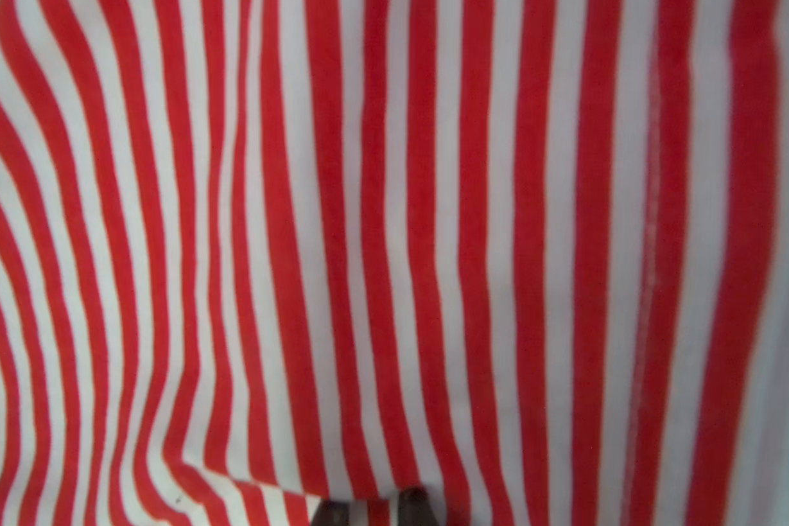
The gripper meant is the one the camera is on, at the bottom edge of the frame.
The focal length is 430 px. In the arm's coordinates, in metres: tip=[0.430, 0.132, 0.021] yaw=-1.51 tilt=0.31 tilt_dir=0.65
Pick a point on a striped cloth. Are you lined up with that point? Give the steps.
Striped cloth: at (255, 205)
Going straight down, the gripper lands at: (373, 512)
Gap right in the image ≈ -0.023 m
Gap up in the image ≈ 0.063 m
Image right, in the arm's axes = (cos(yaw), sin(yaw)) = (cos(-1.51), sin(-1.51)) = (0.061, -0.998)
Image up, in the arm's axes = (-sin(yaw), cos(yaw)) = (0.998, 0.061)
Move = gap right × image right + gap up × image up = -0.023 × (0.061, -0.998) + 0.063 × (0.998, 0.061) = (0.061, 0.027) m
New position = tip + move = (0.430, 0.132) + (0.061, 0.027) = (0.491, 0.159) m
Distance to move = √(0.061² + 0.027²) = 0.067 m
Lined up (within 0.02 m)? 0.067 ≥ 0.02, so no
